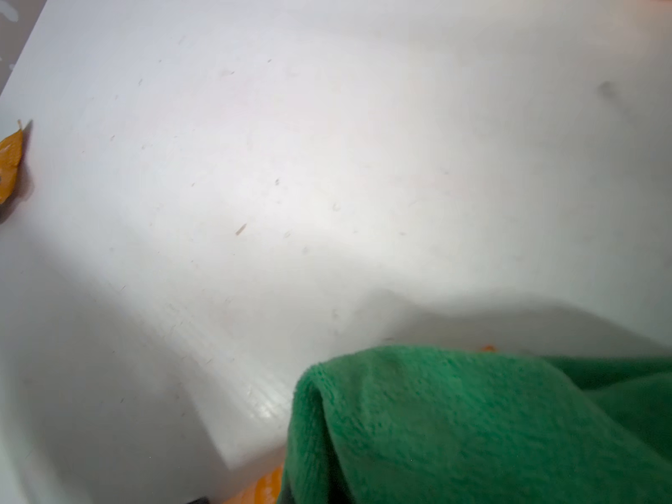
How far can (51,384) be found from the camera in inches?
6.71

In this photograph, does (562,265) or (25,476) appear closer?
(562,265)

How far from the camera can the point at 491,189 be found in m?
0.108

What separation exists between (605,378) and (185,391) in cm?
16.2

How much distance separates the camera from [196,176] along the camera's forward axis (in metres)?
0.158

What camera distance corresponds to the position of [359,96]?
0.434ft

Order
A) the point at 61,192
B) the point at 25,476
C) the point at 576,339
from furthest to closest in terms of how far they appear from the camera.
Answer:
the point at 61,192
the point at 25,476
the point at 576,339

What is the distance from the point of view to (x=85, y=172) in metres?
0.201

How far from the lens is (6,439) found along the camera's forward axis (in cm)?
17.6

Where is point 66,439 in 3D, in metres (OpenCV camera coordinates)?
(-0.162, 0.105, 0.157)

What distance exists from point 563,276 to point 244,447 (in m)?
0.136

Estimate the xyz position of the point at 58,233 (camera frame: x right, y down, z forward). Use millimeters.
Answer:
(-213, -13, 199)

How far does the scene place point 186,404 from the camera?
13.3 cm

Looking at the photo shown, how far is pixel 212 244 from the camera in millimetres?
145

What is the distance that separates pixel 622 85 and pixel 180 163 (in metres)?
0.202

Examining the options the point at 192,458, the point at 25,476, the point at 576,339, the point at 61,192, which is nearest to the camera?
the point at 576,339

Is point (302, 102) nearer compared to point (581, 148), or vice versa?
point (581, 148)

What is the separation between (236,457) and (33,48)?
43.7 cm

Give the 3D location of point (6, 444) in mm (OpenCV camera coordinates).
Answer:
(-226, 123, 176)

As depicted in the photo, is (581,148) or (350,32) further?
(350,32)

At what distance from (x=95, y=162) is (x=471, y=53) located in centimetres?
25.0

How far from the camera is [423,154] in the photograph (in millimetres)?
118

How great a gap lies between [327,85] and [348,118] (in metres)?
0.023
